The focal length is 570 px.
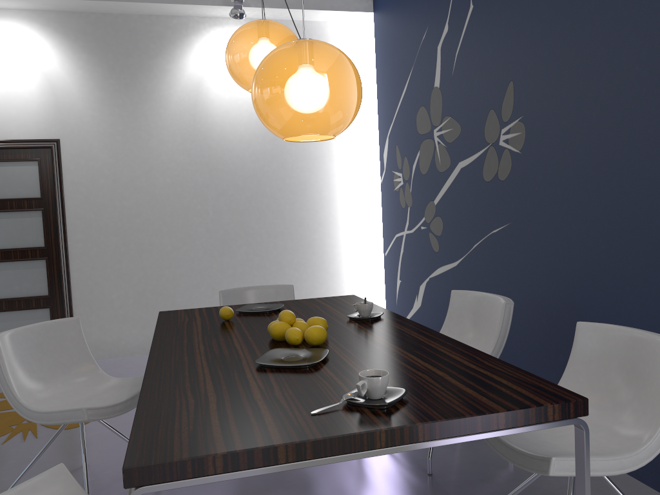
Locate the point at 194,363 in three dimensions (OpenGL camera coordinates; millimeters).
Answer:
(-471, -404, -1985)

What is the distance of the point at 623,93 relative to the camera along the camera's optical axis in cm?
254

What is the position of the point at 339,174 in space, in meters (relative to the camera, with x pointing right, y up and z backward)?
(0.10, 0.75, -5.88)

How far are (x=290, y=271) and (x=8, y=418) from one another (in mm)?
2786

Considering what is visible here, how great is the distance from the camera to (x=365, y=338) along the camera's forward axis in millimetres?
2258

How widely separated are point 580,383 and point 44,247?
471 centimetres

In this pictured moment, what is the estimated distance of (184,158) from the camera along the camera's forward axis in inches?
216

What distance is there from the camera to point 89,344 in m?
5.35

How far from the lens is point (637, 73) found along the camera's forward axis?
2.46 metres

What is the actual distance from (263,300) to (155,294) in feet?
6.59

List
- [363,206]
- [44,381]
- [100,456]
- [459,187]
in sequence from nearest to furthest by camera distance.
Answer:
[44,381]
[100,456]
[459,187]
[363,206]

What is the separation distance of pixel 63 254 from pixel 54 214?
1.23ft

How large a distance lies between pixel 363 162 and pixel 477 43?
2.33 meters

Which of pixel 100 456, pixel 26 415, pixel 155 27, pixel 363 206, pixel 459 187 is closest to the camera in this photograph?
pixel 26 415

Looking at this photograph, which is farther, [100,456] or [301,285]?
[301,285]

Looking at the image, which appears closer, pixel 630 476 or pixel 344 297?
pixel 630 476

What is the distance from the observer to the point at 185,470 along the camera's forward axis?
1209 mm

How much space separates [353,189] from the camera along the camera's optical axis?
5.93m

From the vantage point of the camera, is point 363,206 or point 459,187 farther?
point 363,206

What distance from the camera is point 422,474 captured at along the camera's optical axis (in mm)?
2765

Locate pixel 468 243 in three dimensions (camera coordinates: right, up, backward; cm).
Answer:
(97, 3, -401)

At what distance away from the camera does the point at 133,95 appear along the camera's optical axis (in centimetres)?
534

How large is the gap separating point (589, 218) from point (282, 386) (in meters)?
1.89
